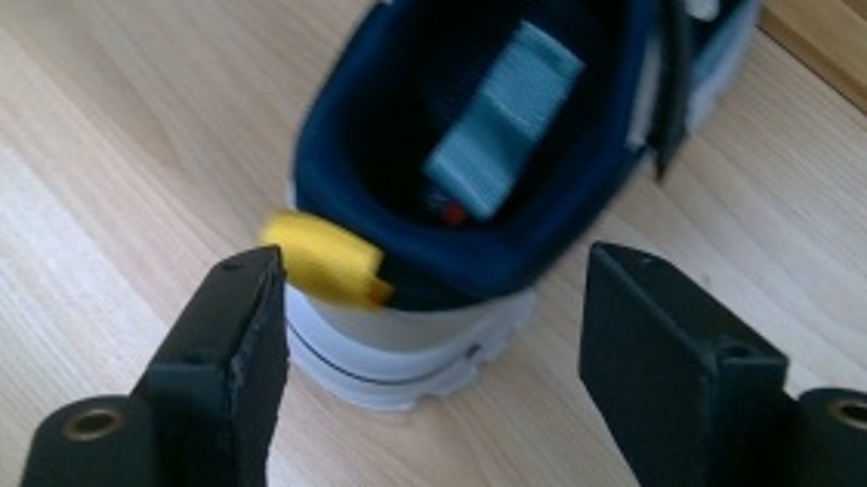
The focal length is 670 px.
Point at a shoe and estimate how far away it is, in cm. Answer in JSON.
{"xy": [538, 63], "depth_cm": 17.6}
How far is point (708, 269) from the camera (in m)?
0.222
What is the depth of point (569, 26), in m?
0.178
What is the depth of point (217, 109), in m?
0.239
